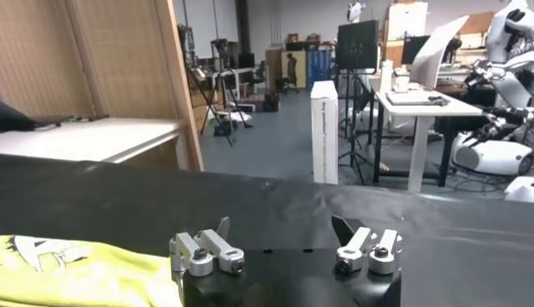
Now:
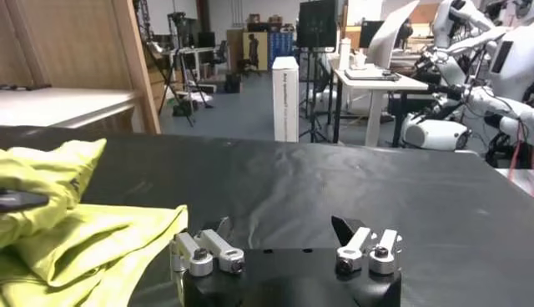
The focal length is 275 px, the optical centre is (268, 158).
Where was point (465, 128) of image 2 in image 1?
[529, 150]
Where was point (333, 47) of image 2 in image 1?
[373, 69]
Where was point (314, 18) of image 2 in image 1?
[353, 40]
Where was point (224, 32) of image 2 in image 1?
[264, 52]
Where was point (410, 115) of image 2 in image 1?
[460, 135]
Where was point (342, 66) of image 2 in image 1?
[383, 87]
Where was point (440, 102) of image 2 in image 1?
[498, 123]
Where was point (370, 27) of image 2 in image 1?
[414, 42]
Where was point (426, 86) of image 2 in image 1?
[480, 111]
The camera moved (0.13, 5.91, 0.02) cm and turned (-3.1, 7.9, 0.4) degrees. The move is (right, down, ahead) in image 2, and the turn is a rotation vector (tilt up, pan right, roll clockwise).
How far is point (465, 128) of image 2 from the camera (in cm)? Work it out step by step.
In image 1: (529, 150)
Lens distortion: small
Corrected for the turn = (529, 150) rotated by (3.1, -7.9, -0.4) degrees = (465, 135)
Parallax in y = 135 - 128 = 7 px, too small to triangulate
Depth by eye ≈ 238.9 cm
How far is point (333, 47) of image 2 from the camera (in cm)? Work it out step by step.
In image 1: (373, 69)
Lens distortion: small
Corrected for the turn = (373, 69) rotated by (3.1, -7.9, -0.4) degrees = (332, 56)
Parallax in y = 56 - 47 = 9 px, too small to triangulate
Depth by eye ≈ 198.2 cm
